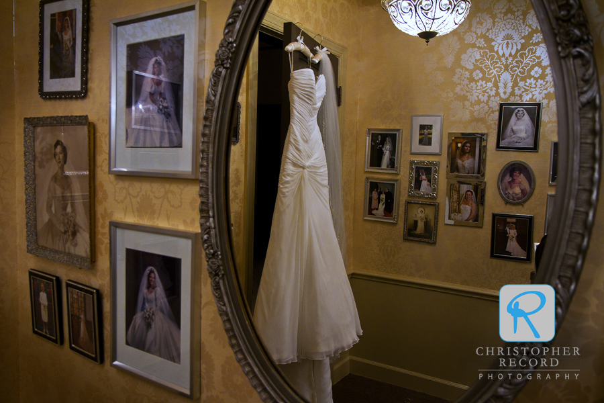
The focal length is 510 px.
Work out how long the black picture frame seen at (84, 320) is. A rough figure will do. Don't use digits.
Twenty-five centimetres.
